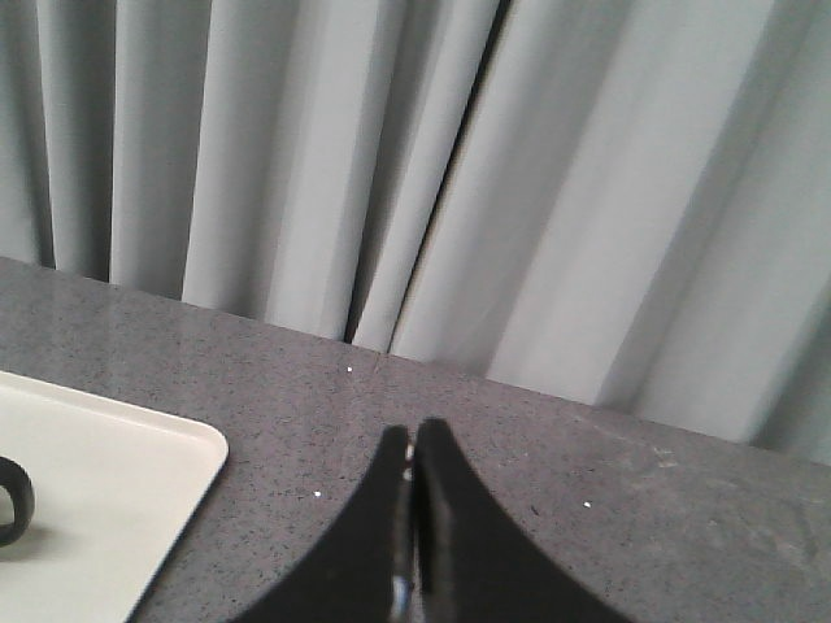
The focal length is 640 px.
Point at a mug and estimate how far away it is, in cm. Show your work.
Pixel: (18, 480)
Opposite edges: (17, 464), (17, 539)
Size in pixels = 539 - 464 = 75 px
Actual size: about 4.5 cm
Depth = focal length * actual size / size in pixels = 640 * 4.5 / 75 = 38.4 cm
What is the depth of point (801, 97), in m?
0.59
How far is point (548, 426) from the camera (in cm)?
65.2
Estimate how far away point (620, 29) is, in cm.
58.7
